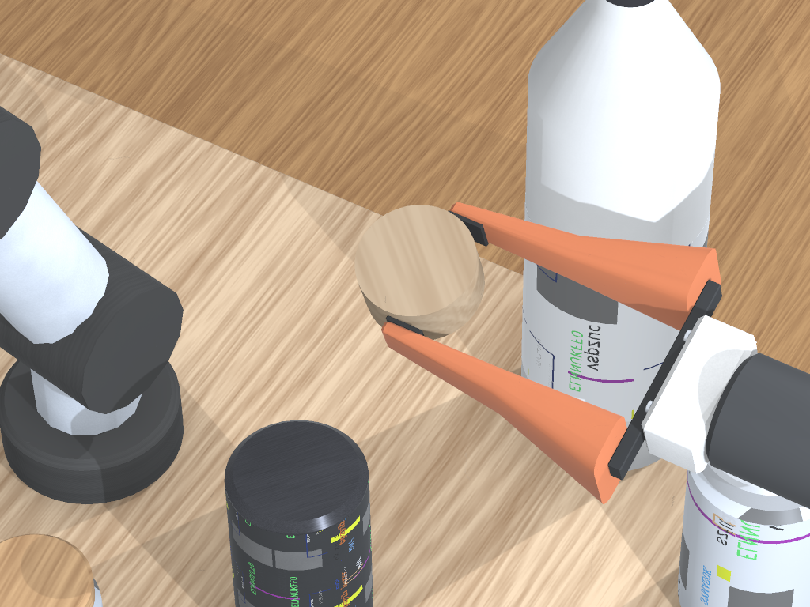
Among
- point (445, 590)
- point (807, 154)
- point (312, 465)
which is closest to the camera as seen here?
point (312, 465)

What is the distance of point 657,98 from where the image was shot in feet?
4.798

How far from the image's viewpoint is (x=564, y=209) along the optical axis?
1.511 metres

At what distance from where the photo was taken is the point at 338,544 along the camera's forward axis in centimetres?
149.1

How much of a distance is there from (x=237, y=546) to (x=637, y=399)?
0.224 m

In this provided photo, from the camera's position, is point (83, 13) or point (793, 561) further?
point (83, 13)

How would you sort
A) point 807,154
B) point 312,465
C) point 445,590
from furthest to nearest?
point 807,154 → point 445,590 → point 312,465

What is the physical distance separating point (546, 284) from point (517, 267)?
3.211 ft

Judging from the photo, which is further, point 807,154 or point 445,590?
point 807,154

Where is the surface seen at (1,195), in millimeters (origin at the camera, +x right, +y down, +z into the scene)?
(-172, -46, 1398)

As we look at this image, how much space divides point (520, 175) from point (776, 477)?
1330 mm

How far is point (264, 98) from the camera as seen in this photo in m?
2.663

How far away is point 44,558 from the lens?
1496 millimetres

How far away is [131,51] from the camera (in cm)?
270.0

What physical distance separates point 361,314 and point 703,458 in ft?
1.437

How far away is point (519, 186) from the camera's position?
259.5 centimetres

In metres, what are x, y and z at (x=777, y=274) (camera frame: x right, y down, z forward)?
(0.288, -0.022, 2.531)

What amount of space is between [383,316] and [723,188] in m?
1.274

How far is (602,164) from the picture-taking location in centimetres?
147.7

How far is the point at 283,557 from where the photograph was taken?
148.9 centimetres

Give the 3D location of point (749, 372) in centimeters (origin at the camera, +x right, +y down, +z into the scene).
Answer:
(13.6, 2.7, 129.1)

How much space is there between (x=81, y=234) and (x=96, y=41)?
118.8 cm
